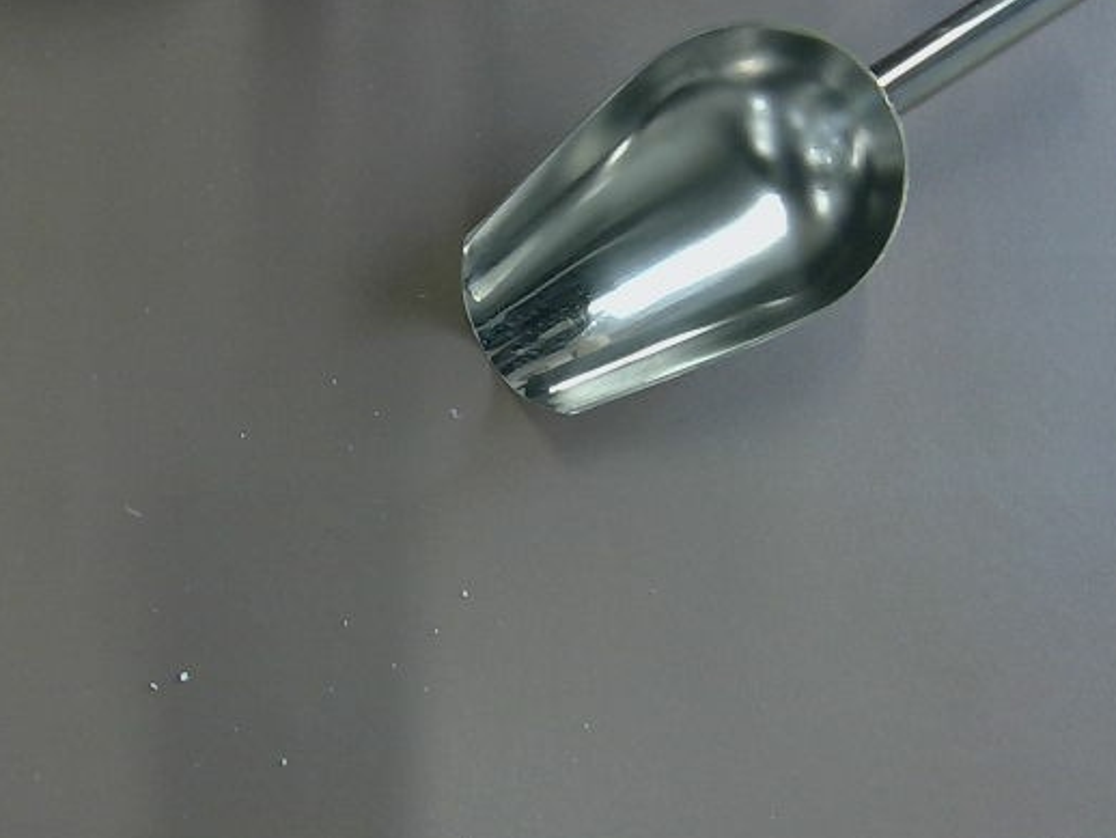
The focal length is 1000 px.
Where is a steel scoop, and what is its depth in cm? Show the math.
Pixel: (688, 218)
Endpoints: (764, 27), (882, 248)
Apparent size = √((882 - 764)² + (248 - 27)²) = 251 px
True size ≈ 7.8 cm
Distance = focal length · true size / apparent size = 1000 · 7.8 / 251 = 31.1 cm
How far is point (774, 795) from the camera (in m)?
0.337
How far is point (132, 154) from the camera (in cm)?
35.8
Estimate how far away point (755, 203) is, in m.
0.318
